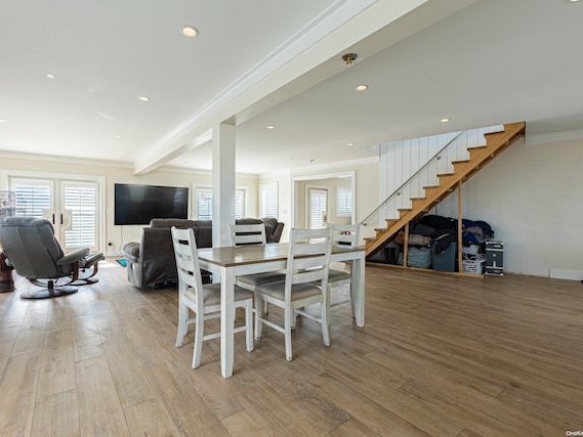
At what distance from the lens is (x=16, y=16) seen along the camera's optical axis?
6.62 ft

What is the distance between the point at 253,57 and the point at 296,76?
1.77ft

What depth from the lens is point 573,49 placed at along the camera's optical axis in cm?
258

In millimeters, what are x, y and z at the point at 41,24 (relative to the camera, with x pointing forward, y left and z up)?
(2108, 1897, 1475)

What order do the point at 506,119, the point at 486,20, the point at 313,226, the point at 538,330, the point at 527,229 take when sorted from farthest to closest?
the point at 313,226
the point at 527,229
the point at 506,119
the point at 538,330
the point at 486,20

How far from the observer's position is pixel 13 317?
9.69ft

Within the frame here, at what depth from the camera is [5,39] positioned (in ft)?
7.46

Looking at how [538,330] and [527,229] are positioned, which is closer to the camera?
[538,330]

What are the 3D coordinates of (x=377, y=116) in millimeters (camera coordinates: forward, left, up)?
(4223, -1213, 1461)

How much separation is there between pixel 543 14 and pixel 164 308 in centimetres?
427

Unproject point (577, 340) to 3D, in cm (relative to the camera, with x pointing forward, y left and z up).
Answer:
(273, -253, -108)

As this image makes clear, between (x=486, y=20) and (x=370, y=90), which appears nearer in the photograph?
(x=486, y=20)

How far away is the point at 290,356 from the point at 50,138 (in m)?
6.01

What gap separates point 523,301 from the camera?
390 centimetres

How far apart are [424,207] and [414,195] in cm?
104

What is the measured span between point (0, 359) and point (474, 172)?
6.87 m

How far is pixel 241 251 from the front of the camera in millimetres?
2680

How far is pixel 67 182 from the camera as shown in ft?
22.6

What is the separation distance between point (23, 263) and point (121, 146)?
125 inches

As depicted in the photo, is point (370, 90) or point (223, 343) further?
point (370, 90)

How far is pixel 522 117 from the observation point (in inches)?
172

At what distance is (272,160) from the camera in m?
7.57

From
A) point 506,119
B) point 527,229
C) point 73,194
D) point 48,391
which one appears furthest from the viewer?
point 73,194
